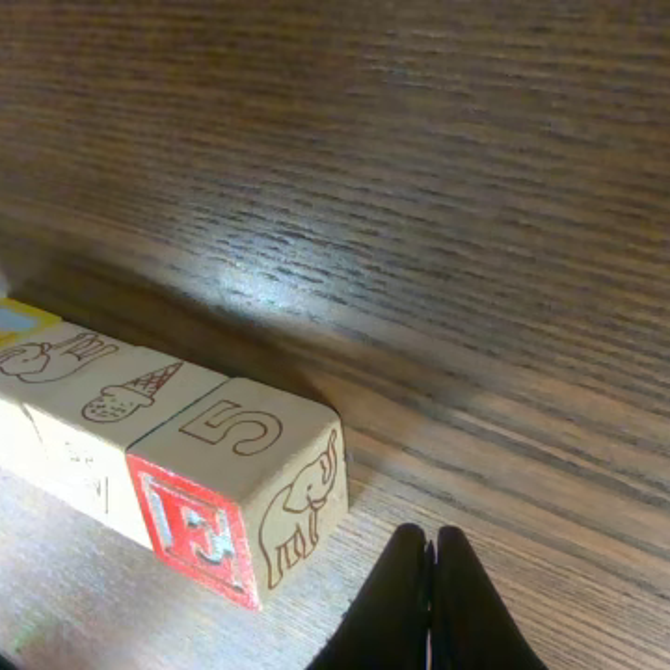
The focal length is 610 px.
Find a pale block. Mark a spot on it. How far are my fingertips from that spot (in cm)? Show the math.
Where the fingertips would meet: at (425, 554), depth ≈ 9.5 cm
Pale block: at (239, 466), depth ≈ 11.3 cm
Forward = object depth − fingertip depth = 11.3 − 9.5 = 1.8 cm
Right of the fingertips ≈ -3.5 cm
Down from the fingertips ≈ -1.0 cm
Distance = √(forward² + right² + down²) = √(1.8² + (-3.5)² + (-1.0)²) = 4.1 cm
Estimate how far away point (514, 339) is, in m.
0.099
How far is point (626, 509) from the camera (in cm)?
10.2
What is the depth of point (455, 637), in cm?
6.1
